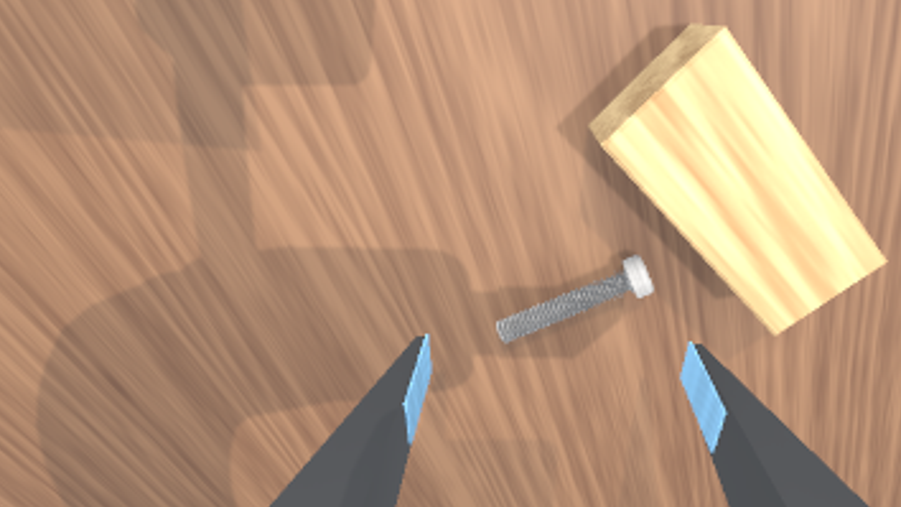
the bolt approach depth from the jaw tips (centimeters): 2
the block at (736, 177) approach depth from the jaw tips (centimeters): 1
the point at (838, 368) approach depth from the jaw tips (centimeters): 3
claw alignment to the block at (736, 177) (centimeters): right 4; up 5
TCP correction for the point at (838, 368) (centimeters): right 10; down 3
